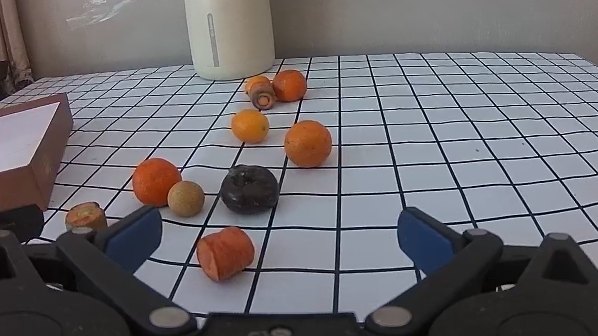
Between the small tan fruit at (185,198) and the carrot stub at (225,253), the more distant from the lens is the small tan fruit.
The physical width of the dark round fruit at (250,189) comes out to 1.7 in.
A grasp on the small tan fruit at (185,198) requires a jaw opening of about 1.1 in.
